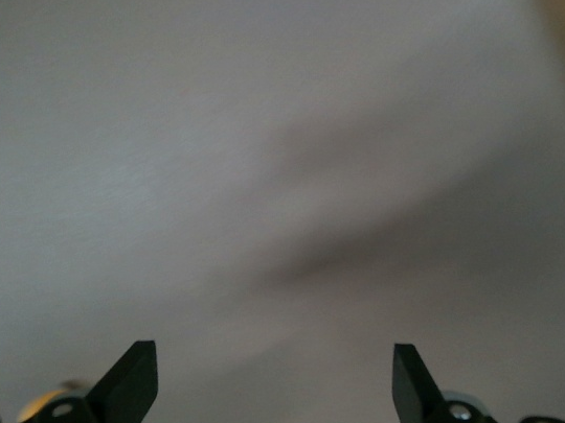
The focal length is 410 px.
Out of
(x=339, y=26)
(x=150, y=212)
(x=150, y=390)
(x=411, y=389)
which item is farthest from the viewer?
(x=150, y=212)

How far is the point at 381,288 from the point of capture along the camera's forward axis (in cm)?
23.2

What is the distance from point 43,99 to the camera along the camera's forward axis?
0.23 metres

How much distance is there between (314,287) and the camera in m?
0.24

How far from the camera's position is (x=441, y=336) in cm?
23.5

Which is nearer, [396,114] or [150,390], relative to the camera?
[150,390]

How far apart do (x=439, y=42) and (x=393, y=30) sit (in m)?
0.03

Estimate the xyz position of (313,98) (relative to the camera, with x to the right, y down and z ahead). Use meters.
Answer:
(0.017, -0.061, 0.217)

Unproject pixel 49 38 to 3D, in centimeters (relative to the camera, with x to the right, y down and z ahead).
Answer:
(-12.6, -9.4, 22.4)

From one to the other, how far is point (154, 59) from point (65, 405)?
0.570 feet

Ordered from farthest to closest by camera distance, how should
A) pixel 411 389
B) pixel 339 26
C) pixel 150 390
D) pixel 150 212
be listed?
pixel 150 212 → pixel 339 26 → pixel 150 390 → pixel 411 389

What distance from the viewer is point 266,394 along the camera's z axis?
0.822 feet

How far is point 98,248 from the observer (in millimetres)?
243

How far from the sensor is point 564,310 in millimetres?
226

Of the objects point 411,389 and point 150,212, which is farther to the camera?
point 150,212

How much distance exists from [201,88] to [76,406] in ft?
0.53

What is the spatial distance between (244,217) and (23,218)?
0.13 meters

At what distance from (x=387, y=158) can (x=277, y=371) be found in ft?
0.47

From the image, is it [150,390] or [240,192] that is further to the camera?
[240,192]

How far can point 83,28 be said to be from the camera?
0.22m

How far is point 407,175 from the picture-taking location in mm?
220

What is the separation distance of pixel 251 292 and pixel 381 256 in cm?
7.8

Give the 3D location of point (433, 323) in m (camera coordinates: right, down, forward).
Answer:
(0.089, 0.066, 0.234)
